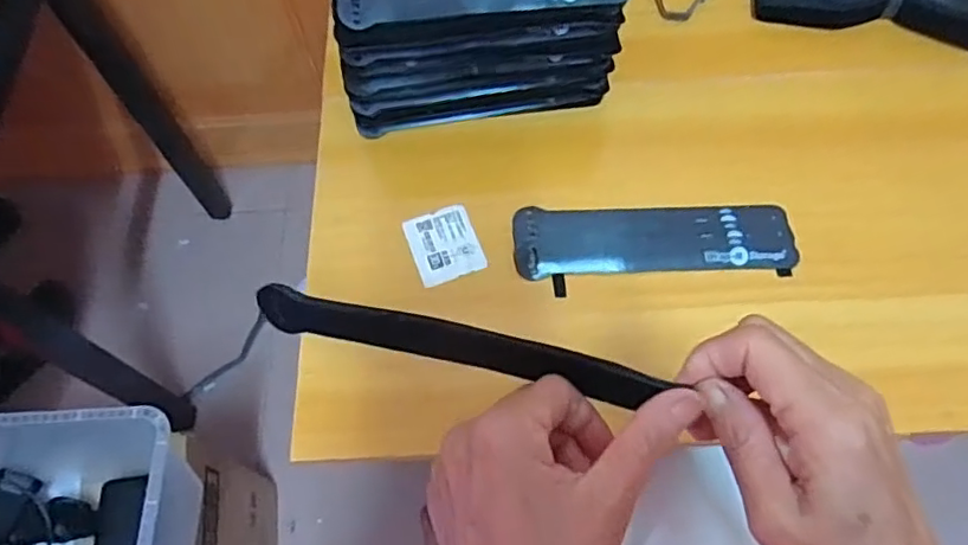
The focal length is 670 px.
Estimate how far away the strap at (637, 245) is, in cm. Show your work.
Edges: (513, 252), (799, 250)
Real span ~ 21.0 cm
Span in pixels = sqrt((799 - 513)**2 + (252 - 250)**2) = 286 px
Depth = focal length * real span / span in pixels = 670 * 21.0 / 286 = 49.2 cm
